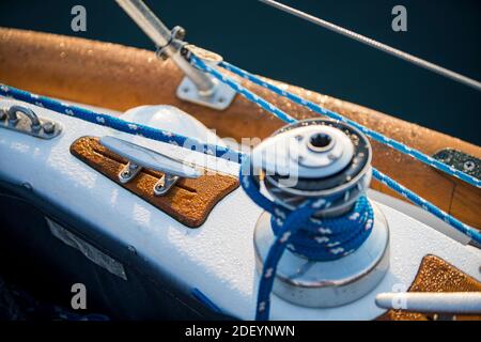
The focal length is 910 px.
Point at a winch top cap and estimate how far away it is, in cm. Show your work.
Position in the image: (305, 153)
Opposite edges: (252, 158), (353, 148)
Size in pixels = sqrt((353 - 252)^2 + (158 - 148)^2) = 101 px
Physical size: about 10.0 cm
Depth = focal length * physical size / size in pixels = 910 * 10.0 / 101 = 90.1 cm
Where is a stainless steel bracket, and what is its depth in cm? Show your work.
Position in the image: (149, 162)
Opposite edges: (101, 142), (196, 177)
Size in pixels = sqrt((196 - 101)^2 + (177 - 142)^2) = 101 px
Physical size: about 12.2 cm
Depth = focal length * physical size / size in pixels = 910 * 12.2 / 101 = 109.9 cm
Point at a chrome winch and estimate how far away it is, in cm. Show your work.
Position in the image: (311, 179)
Opposite edges: (307, 121), (335, 305)
Size in pixels = sqrt((335 - 307)^2 + (305 - 121)^2) = 186 px
Physical size: about 18.7 cm
Depth = focal length * physical size / size in pixels = 910 * 18.7 / 186 = 91.5 cm
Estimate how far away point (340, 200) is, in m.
0.903
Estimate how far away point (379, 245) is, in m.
0.998
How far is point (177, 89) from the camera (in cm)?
144.7
